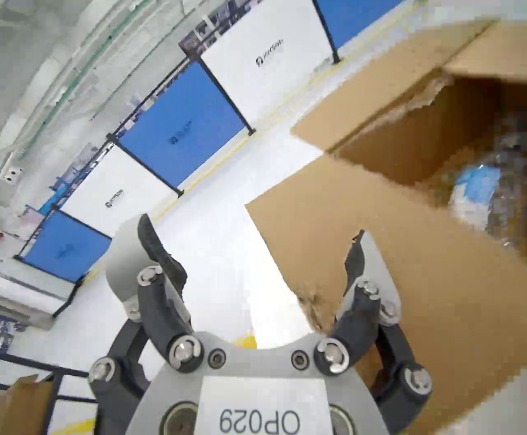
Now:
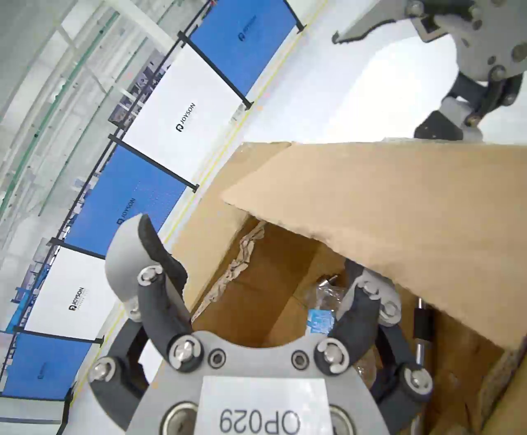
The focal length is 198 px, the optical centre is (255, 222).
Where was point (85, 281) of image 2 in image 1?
[125, 186]
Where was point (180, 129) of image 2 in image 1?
[259, 63]
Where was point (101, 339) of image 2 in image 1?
hidden
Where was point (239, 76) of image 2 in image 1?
[337, 26]
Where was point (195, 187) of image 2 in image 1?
[252, 130]
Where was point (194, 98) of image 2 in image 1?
[284, 34]
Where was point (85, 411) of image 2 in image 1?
[90, 297]
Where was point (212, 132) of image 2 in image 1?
[289, 77]
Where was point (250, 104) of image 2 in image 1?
[339, 59]
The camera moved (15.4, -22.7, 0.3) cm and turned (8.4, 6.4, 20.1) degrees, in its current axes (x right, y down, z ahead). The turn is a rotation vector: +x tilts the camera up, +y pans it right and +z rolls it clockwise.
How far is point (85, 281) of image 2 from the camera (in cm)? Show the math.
Match in image 1: (125, 186)
Lens distortion: too large to triangulate
Estimated depth ≈ 254.3 cm
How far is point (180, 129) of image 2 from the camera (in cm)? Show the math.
Match in image 1: (259, 63)
Lens distortion: too large to triangulate
Estimated depth ≈ 252.7 cm
